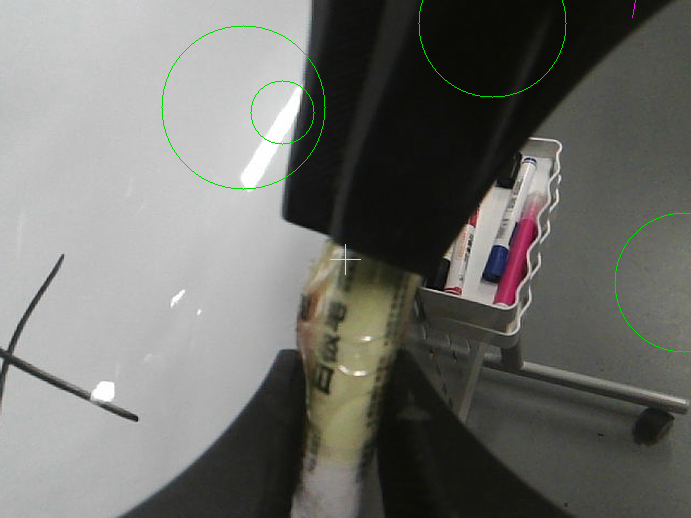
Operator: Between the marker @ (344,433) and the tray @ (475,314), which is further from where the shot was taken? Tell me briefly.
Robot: The tray is deeper.
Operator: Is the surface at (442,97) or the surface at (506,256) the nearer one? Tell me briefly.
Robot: The surface at (442,97) is the nearer one.
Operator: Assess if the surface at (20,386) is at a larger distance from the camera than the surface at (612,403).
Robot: no
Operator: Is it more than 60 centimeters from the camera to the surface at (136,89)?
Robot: no
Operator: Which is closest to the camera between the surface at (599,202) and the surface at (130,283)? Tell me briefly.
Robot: The surface at (130,283), it seems.
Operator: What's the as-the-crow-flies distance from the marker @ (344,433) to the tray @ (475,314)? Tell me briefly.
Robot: It comes to 35.2 centimeters.
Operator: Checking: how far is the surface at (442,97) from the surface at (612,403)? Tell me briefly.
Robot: 111.7 centimeters or so.
